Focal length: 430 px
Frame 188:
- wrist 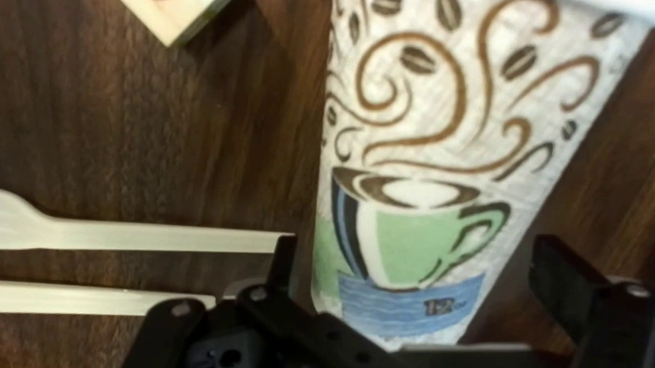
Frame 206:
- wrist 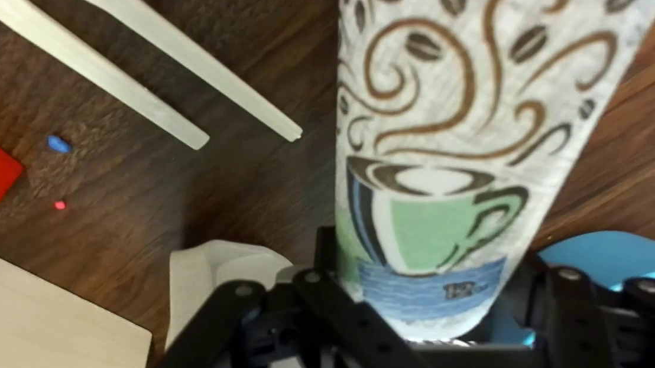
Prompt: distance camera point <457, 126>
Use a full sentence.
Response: Point <457, 126> lies at roughly 0.082 m from the camera.

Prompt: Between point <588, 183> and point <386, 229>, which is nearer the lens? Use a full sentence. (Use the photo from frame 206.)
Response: The nearer to the camera, of point <386, 229> and point <588, 183>, is point <386, 229>.

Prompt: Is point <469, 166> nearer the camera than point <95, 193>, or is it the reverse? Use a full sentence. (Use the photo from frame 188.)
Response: Comparing point <469, 166> and point <95, 193>, the smaller distance from the camera belongs to point <469, 166>.

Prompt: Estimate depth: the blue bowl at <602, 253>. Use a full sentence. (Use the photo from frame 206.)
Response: Measured from the camera, the blue bowl at <602, 253> is 0.256 m away.

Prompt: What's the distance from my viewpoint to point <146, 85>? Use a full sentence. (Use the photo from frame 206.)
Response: Relative to the camera, point <146, 85> sits at a depth of 0.195 m.

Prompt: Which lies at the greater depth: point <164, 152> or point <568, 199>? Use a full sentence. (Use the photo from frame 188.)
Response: Of point <164, 152> and point <568, 199>, the one farther from the camera is point <568, 199>.

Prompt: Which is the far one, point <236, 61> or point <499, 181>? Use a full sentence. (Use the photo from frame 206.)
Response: Out of point <236, 61> and point <499, 181>, the one further from the camera is point <236, 61>.

